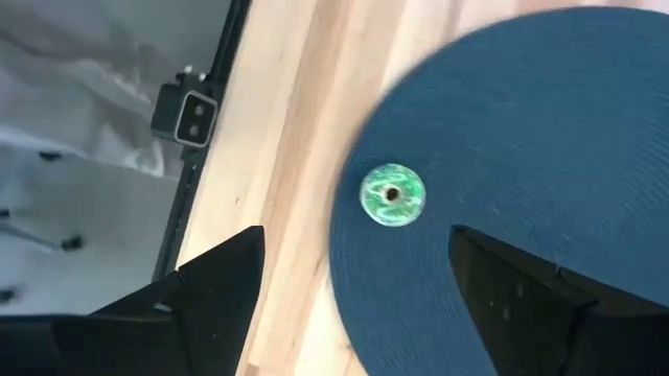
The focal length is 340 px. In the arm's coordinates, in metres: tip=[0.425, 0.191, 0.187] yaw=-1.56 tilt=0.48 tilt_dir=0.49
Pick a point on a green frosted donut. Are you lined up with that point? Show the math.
Green frosted donut: pixel (393, 188)
Going straight down, the gripper lands at: (395, 221)
Error right in the picture ≈ -0.001 m
Error up in the picture ≈ 0.026 m
Picture right, in the arm's axes = (cos(yaw), sin(yaw)) = (cos(-1.56), sin(-1.56)) = (0.011, -1.000)
Picture up, in the arm's axes = (-sin(yaw), cos(yaw)) = (1.000, 0.011)
Move = error right × picture right + error up × picture up = -0.001 × (0.011, -1.000) + 0.026 × (1.000, 0.011) = (0.026, 0.001) m
Target = tip + move = (0.425, 0.191) + (0.026, 0.001) = (0.451, 0.192) m
Distance to move = √(0.026² + 0.001²) = 0.026 m
Lined up (within 0.02 m)? 0.026 ≥ 0.02, so no
